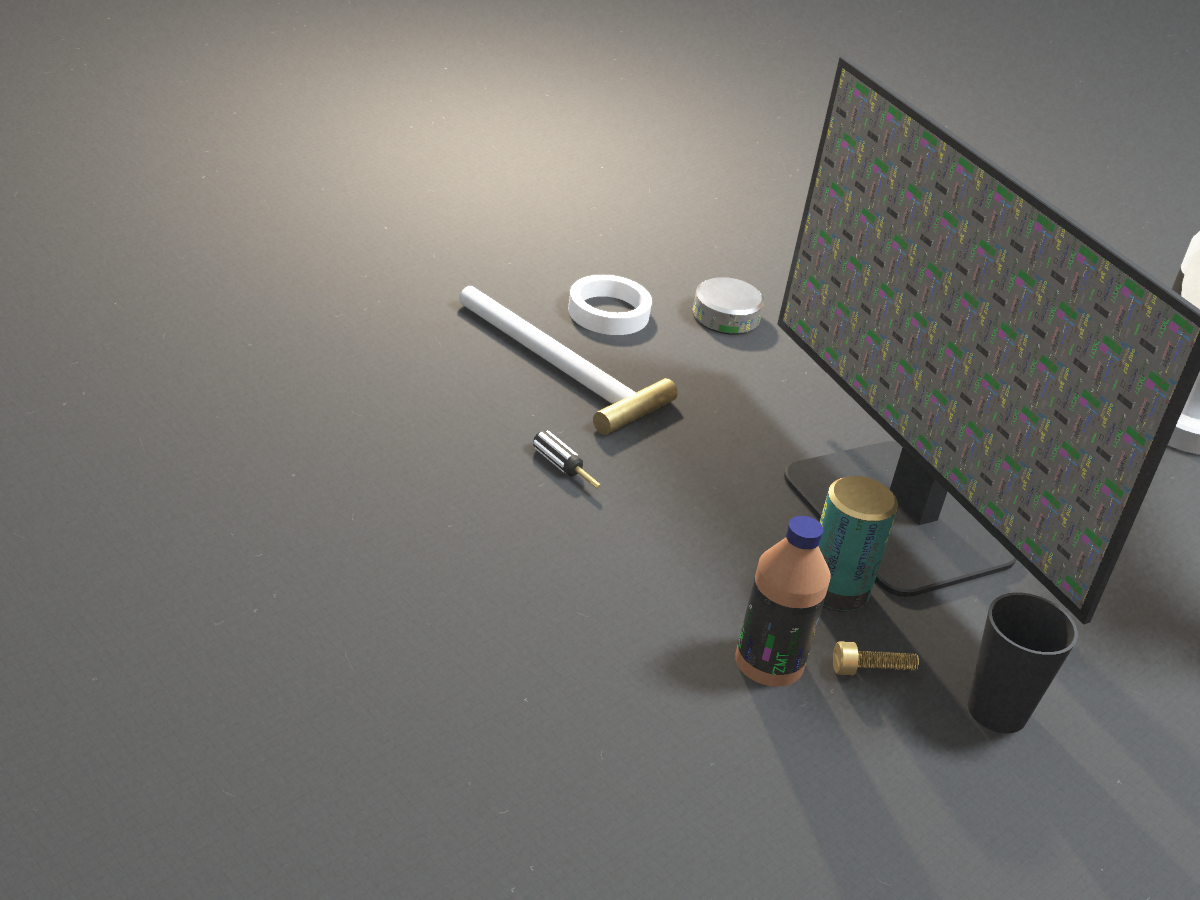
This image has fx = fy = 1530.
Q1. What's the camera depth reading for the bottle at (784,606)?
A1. It's about 133 centimetres away.

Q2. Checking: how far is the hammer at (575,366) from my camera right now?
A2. 173 centimetres, roughly.

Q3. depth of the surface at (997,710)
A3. It's about 136 centimetres away.

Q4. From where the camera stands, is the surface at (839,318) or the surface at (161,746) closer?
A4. Looks like the surface at (161,746).

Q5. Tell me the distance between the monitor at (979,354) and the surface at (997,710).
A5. My estimate is 33 centimetres.

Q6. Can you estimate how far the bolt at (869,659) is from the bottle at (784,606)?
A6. About 13 centimetres, straight-line.

